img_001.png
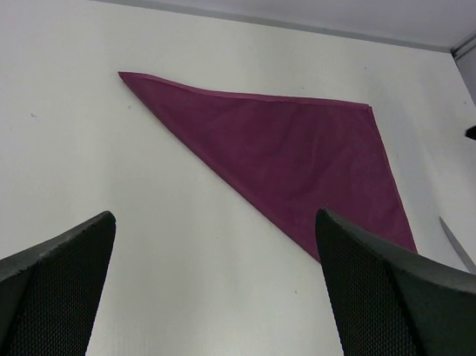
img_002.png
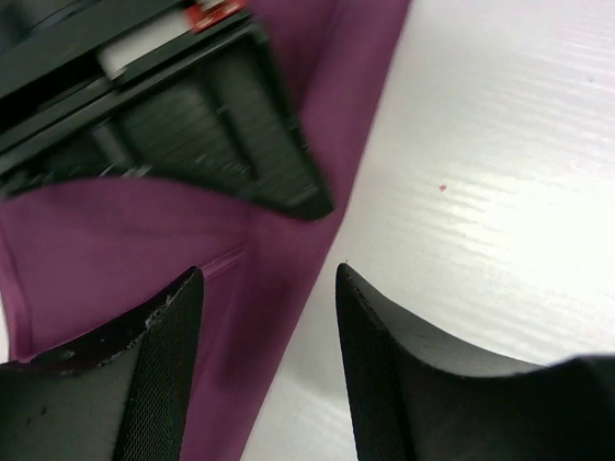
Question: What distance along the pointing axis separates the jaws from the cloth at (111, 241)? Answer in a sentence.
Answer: Only counting the approach direction, the cloth at (111, 241) is forward of the fingertip plane by 6 centimetres.

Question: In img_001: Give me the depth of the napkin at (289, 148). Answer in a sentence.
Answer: The camera is separated from the napkin at (289, 148) by 57 centimetres.

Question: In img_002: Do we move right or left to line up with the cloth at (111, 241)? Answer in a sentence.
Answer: Relative to the gripper, the cloth at (111, 241) is on the left.

